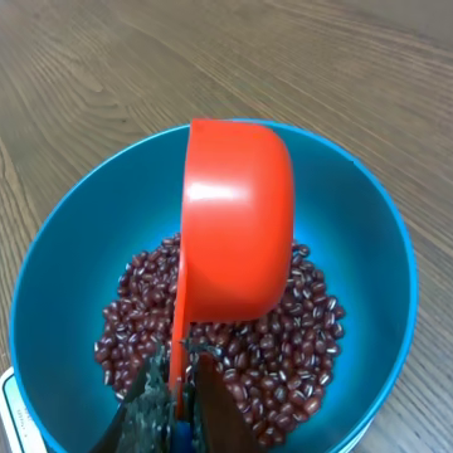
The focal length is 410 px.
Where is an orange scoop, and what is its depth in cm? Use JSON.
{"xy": [238, 171], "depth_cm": 10.3}
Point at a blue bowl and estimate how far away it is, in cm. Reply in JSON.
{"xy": [112, 219], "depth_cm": 23.1}
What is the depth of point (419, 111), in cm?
31.4
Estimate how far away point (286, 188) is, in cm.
10.6
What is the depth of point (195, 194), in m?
0.101
